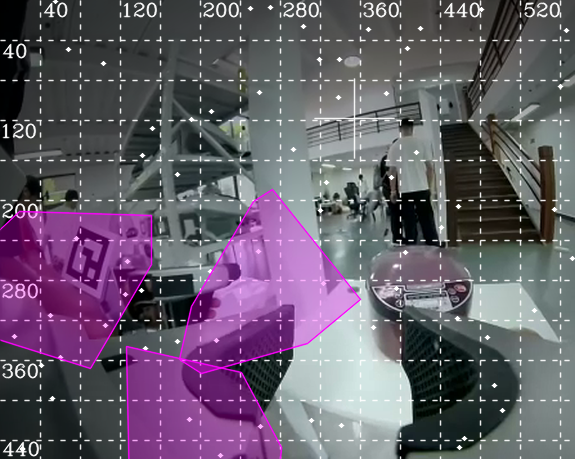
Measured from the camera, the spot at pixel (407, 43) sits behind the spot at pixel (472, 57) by 1.14 m.
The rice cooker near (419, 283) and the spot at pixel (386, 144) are 6.62 m apart.
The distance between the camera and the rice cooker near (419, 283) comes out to 0.34 m.
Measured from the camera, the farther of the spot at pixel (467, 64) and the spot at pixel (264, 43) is the spot at pixel (467, 64).
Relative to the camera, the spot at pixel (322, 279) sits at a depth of 1.22 m.
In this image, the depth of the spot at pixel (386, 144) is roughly 5.49 m.
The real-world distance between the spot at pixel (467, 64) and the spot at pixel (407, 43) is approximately 2.26 m.
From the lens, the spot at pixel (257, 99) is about 0.97 m away.
